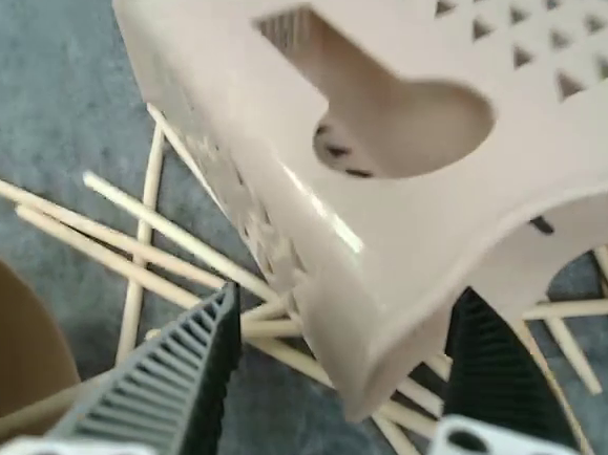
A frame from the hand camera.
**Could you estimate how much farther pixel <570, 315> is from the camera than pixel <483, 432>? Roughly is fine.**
11 centimetres.

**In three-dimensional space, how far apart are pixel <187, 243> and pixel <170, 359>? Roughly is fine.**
10 centimetres.

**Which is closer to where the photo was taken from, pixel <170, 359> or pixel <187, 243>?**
Pixel <170, 359>.

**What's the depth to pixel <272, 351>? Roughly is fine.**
17 centimetres.

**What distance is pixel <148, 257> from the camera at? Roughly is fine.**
19 centimetres.

